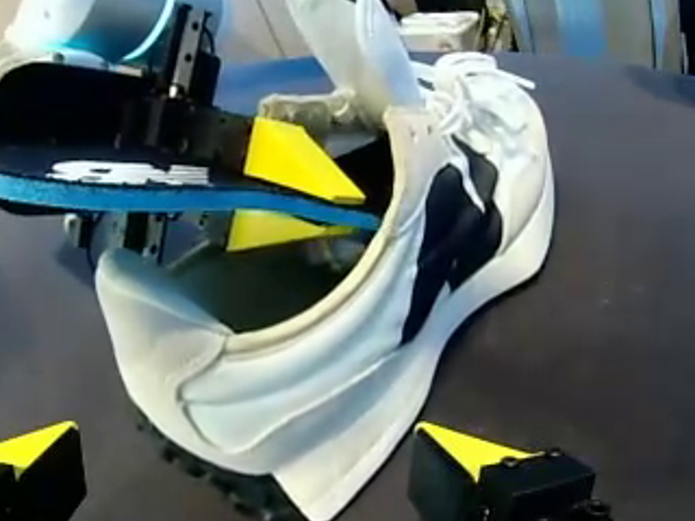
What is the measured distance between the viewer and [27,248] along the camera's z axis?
0.456m

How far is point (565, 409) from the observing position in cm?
17.3

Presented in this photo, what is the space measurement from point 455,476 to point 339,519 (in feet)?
0.332

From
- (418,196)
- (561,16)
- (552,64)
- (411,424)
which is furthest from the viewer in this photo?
(561,16)

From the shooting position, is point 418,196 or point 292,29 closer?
point 418,196

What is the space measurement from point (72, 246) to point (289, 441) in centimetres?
38.6

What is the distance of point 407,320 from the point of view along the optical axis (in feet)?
0.550

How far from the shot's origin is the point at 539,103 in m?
0.345

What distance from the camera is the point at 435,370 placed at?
0.207 meters

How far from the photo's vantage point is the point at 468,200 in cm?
18.7

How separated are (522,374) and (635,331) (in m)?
0.062

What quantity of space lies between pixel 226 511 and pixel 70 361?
0.605 ft

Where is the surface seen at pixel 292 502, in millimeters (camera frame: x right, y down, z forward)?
(-18, 94, 160)

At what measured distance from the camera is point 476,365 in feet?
0.664

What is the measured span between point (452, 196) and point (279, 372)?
9.7cm

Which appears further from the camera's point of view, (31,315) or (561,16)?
(561,16)

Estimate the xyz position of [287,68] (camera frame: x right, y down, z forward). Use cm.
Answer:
(-7.4, -26.6, 59.4)

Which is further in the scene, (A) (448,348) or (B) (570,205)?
(B) (570,205)

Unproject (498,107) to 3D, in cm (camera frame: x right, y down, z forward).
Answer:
(7.7, -7.4, 21.0)

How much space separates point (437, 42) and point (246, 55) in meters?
1.078

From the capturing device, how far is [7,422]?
0.250m

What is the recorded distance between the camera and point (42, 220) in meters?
0.505

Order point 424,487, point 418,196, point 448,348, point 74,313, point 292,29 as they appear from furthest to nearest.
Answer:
1. point 292,29
2. point 74,313
3. point 448,348
4. point 418,196
5. point 424,487
